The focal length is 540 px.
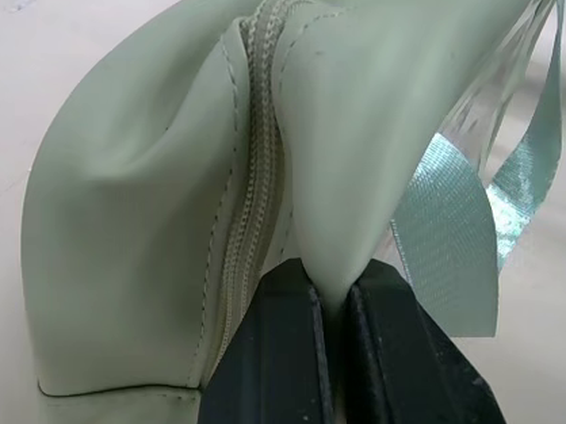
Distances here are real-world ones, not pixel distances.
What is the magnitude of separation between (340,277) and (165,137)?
0.04m

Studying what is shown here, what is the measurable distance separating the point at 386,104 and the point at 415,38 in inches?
0.59

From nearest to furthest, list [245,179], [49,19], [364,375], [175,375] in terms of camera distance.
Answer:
[364,375] → [245,179] → [175,375] → [49,19]

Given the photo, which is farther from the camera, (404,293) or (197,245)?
(197,245)

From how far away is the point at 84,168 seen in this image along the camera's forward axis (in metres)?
0.10

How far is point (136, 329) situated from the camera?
114 millimetres

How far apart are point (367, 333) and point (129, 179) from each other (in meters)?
0.05

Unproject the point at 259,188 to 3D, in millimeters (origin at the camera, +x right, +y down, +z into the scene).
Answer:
(-4, -4, 98)

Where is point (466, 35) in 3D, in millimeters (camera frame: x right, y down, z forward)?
(33, -31, 97)

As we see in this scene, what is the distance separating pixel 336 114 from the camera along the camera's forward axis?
0.275ft

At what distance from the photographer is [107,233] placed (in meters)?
0.10

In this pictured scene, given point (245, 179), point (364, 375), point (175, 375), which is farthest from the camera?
point (175, 375)

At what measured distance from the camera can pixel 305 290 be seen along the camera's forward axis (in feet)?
0.25

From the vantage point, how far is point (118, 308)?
0.365 feet

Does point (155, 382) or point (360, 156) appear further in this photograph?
point (155, 382)

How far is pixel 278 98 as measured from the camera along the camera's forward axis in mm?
90

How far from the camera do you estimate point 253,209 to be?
10.0 cm

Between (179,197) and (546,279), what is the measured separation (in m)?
0.24

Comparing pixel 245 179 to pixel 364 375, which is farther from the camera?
pixel 245 179

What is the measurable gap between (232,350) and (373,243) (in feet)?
0.09

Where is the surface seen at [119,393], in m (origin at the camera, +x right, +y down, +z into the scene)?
(-0.040, 0.044, 0.126)

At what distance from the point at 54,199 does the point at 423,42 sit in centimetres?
7.3

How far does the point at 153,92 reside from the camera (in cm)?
10.6
